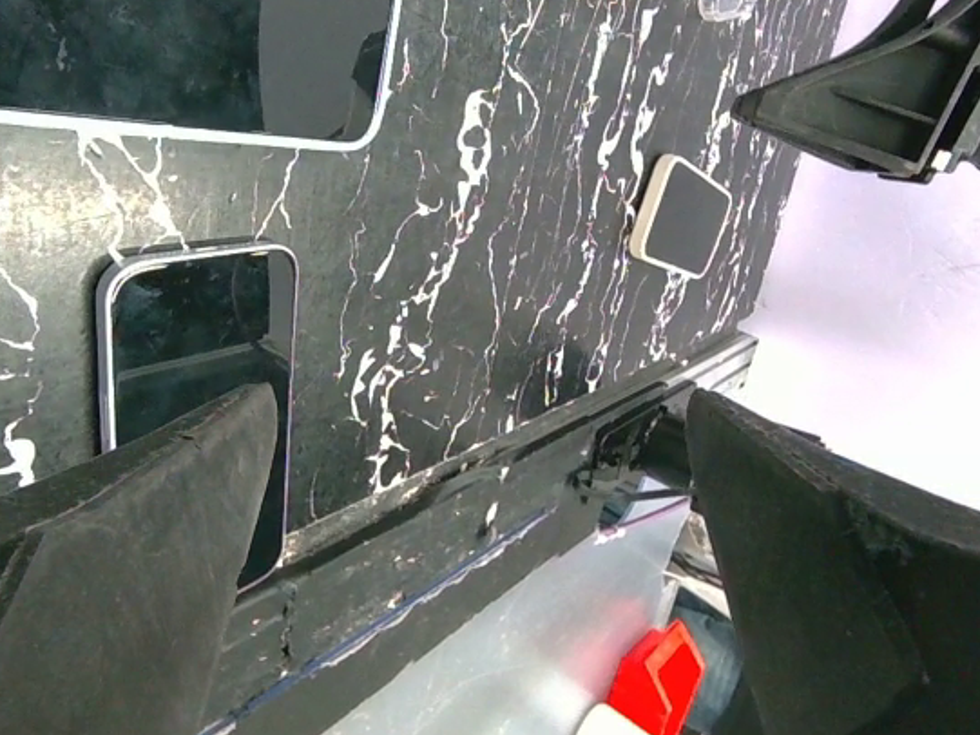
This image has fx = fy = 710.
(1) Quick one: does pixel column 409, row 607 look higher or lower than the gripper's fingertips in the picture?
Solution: lower
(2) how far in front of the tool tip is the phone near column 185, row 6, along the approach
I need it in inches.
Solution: 4.2 inches
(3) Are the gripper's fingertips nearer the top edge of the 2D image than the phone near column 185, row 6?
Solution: no
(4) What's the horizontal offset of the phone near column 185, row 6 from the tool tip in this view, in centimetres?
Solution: left by 8.2 centimetres
